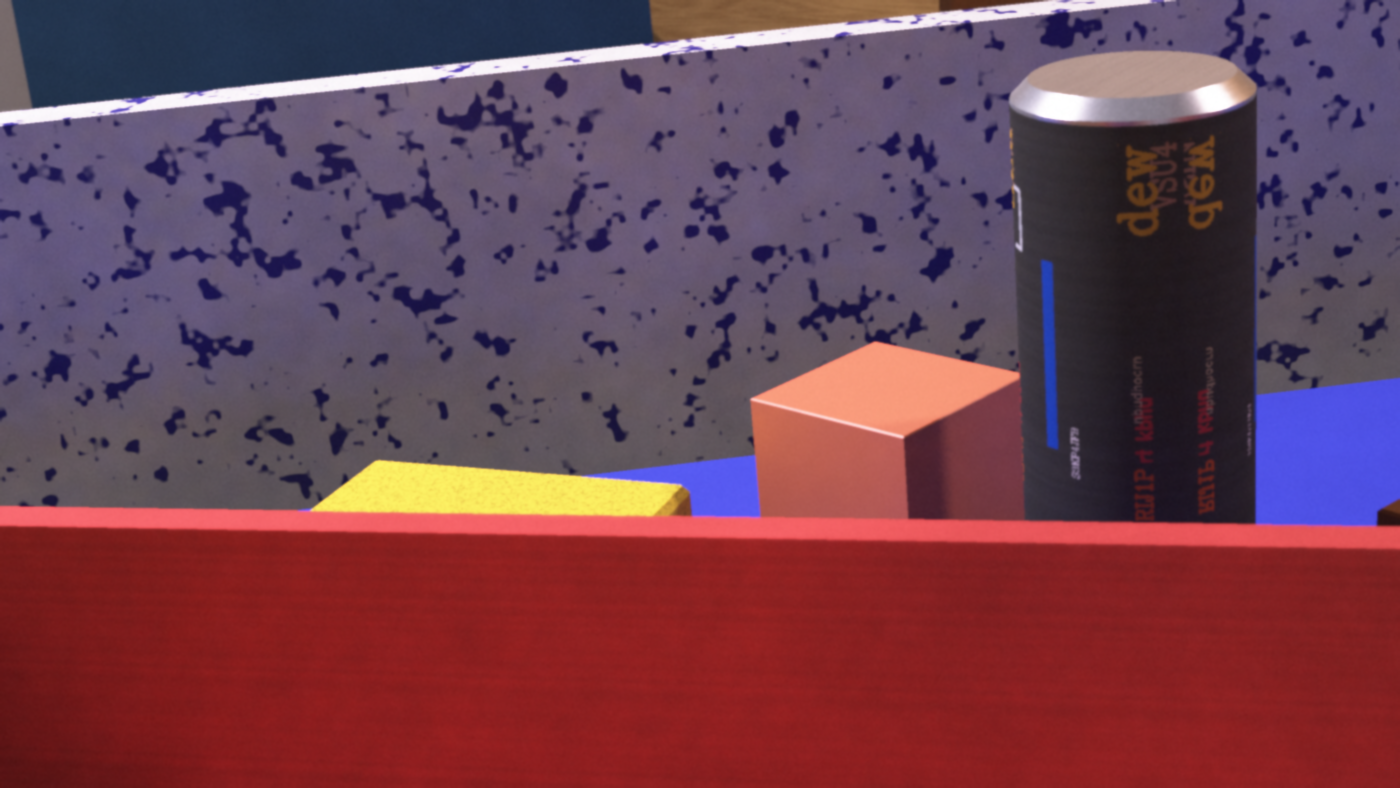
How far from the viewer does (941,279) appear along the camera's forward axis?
72.3cm

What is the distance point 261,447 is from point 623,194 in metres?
0.144

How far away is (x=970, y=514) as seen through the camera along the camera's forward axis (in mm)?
547

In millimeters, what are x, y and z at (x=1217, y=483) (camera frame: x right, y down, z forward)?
(115, 20, 489)

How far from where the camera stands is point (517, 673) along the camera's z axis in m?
0.434

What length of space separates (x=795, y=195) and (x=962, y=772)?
1.049 feet

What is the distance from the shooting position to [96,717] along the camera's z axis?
0.461 m

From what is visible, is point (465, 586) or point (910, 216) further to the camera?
point (910, 216)

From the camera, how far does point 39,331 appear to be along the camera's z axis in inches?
27.46

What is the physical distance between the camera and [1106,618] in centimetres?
40.1

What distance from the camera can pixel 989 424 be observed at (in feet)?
1.790

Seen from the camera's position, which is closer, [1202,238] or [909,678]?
[909,678]

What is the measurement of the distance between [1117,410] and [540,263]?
0.889ft

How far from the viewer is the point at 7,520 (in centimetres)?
45.1

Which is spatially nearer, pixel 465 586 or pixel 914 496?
pixel 465 586

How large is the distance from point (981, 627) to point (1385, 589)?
7.2 centimetres

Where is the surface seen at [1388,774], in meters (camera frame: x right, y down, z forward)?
(0.125, 0.069, 0.400)

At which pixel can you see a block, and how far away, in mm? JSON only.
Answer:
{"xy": [891, 440], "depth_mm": 524}
